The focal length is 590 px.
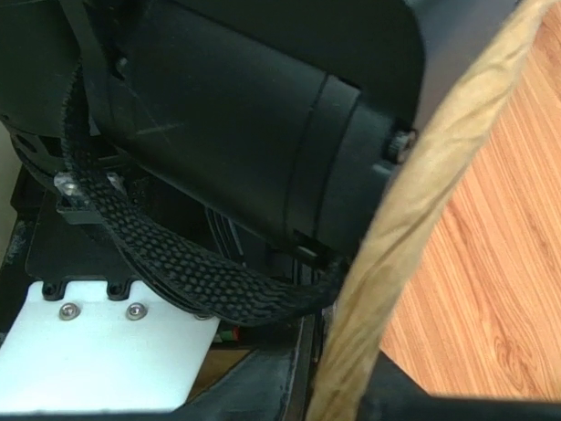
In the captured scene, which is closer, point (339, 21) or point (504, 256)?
point (339, 21)

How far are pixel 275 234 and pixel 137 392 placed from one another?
90mm

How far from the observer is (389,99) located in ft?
0.240

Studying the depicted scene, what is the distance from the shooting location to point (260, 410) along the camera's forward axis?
0.077 meters

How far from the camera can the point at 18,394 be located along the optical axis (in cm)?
16.0

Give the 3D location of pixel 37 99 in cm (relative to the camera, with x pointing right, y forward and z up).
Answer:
(-5.1, 12.9, 2.3)

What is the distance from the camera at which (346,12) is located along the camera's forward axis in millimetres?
69

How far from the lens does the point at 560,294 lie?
49.4 centimetres

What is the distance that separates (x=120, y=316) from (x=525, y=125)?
465 mm

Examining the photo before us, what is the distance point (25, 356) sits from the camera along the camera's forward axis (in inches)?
6.62

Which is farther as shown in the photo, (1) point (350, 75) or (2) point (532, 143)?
(2) point (532, 143)

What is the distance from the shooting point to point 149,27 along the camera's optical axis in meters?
0.088

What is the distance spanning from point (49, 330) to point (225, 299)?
0.079 m

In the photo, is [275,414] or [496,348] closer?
[275,414]

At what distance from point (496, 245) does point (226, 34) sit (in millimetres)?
452

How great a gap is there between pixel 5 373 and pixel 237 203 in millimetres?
111

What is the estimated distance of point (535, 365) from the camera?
0.468 metres

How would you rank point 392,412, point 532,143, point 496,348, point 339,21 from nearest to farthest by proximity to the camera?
point 392,412 → point 339,21 → point 496,348 → point 532,143

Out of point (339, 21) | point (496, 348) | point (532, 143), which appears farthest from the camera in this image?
point (532, 143)

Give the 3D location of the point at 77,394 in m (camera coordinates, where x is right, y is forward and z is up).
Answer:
(-0.055, 0.160, -0.050)

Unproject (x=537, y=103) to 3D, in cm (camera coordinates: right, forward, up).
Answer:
(24.3, 54.6, 10.1)

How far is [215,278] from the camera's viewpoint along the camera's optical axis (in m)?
0.120

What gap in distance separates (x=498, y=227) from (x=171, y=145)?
0.450 metres
